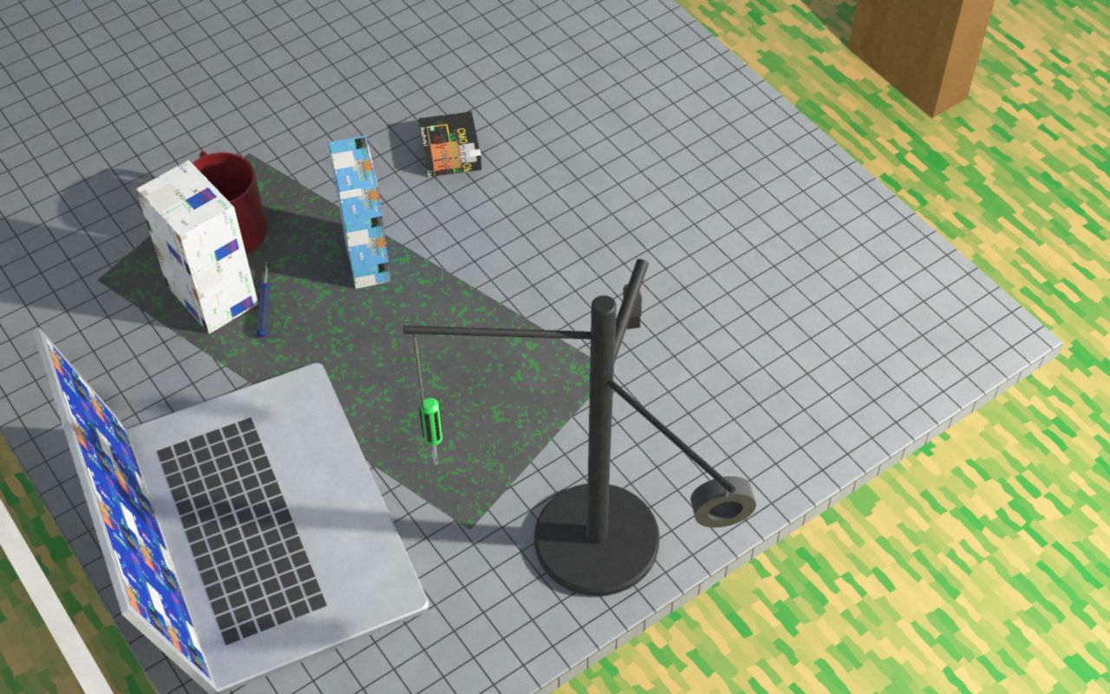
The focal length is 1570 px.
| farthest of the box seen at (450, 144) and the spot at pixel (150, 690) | The spot at pixel (150, 690). |
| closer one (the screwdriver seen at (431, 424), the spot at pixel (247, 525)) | The screwdriver seen at (431, 424). |
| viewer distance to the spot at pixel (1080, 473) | 2.86 m. |
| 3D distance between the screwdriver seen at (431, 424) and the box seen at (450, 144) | 0.66 m. |
